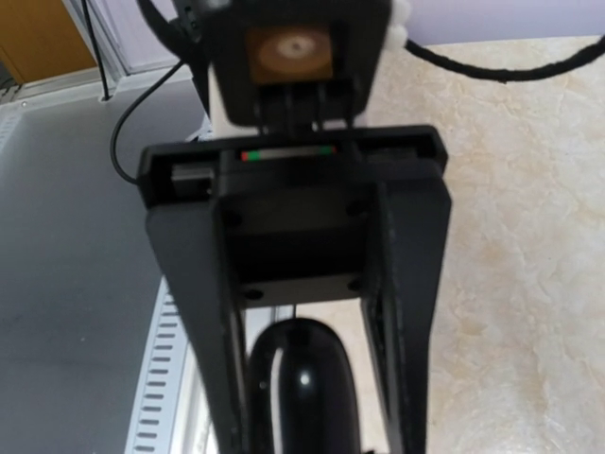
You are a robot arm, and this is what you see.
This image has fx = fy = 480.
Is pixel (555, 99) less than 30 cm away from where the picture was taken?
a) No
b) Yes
a
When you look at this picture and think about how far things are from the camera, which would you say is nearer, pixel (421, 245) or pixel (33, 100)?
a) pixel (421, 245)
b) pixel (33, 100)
a
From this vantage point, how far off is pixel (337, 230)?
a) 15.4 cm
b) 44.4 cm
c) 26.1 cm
a
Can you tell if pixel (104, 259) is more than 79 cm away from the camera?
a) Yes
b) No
b
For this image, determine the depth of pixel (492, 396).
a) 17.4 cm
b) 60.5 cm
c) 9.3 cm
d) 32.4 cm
d
